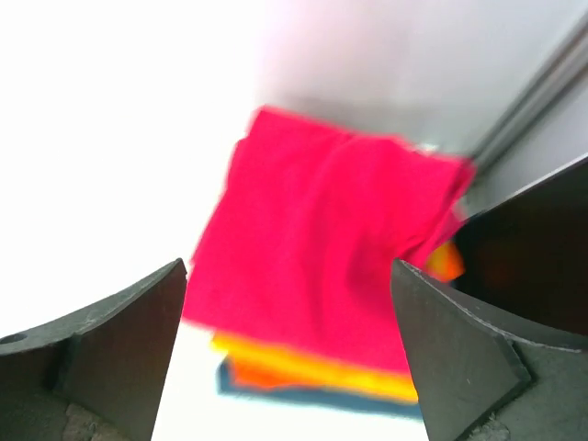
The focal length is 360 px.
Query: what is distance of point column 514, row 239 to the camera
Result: The depth is 30.8 cm.
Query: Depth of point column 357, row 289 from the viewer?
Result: It's about 28.7 cm away.
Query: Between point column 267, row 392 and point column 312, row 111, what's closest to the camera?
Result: Point column 267, row 392, it seems.
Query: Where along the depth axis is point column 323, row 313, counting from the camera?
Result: Depth: 28.4 cm.
